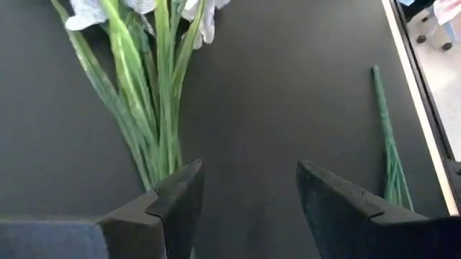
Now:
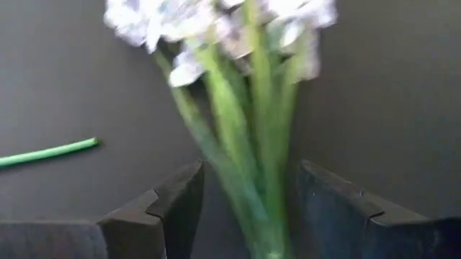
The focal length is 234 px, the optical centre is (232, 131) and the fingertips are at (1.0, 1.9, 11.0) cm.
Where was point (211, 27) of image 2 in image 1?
out of view
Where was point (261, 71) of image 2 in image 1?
[163, 31]
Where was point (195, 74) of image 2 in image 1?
[94, 20]
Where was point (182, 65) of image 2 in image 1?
[79, 7]
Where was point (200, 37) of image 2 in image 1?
out of view
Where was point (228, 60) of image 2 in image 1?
[130, 14]
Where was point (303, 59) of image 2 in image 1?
[202, 25]
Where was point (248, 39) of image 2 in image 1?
out of view
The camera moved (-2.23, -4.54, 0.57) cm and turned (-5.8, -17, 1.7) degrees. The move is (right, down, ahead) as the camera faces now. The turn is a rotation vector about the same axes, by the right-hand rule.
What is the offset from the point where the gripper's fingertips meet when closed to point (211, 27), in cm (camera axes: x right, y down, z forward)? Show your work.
Match in image 1: out of view, so can't triangulate
Depth ≈ 12.3 cm
Right of the camera = (x - centre x) * depth / focal length = (211 - 232) * 12.3 / 234 = -1.1 cm
Down from the camera = (y - centre y) * depth / focal length = (27 - 131) * 12.3 / 234 = -5.5 cm
From the fingertips = (right, down, depth) - fingertips = (-1.1, -5.5, 12.3) - (1.0, 1.9, 11.0) = (-2.1, -7.4, 1.3) cm
Between the fingers? no
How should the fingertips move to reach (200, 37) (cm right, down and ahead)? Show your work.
Match in image 1: out of view, so can't triangulate
Depth ≈ 12.2 cm
Right of the camera = (x - centre x) * depth / focal length = (200 - 232) * 12.2 / 234 = -1.7 cm
Down from the camera = (y - centre y) * depth / focal length = (37 - 131) * 12.2 / 234 = -4.9 cm
From the fingertips = (right, down, depth) - fingertips = (-1.7, -4.9, 12.2) - (1.0, 1.9, 11.0) = (-2.7, -6.8, 1.2) cm
Between the fingers? no
